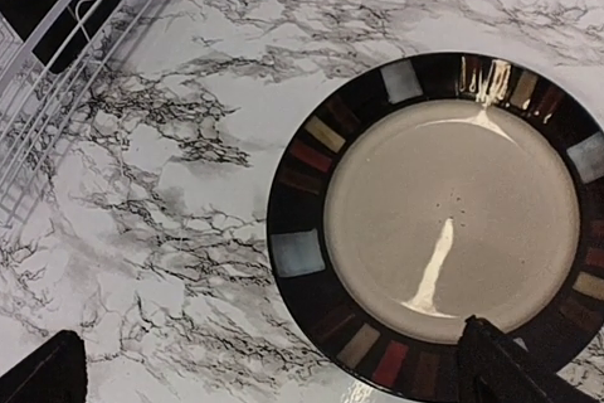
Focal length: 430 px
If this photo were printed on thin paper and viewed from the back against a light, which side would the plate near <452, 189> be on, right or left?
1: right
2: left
2

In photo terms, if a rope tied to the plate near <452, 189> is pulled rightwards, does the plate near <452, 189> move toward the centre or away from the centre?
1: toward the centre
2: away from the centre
2

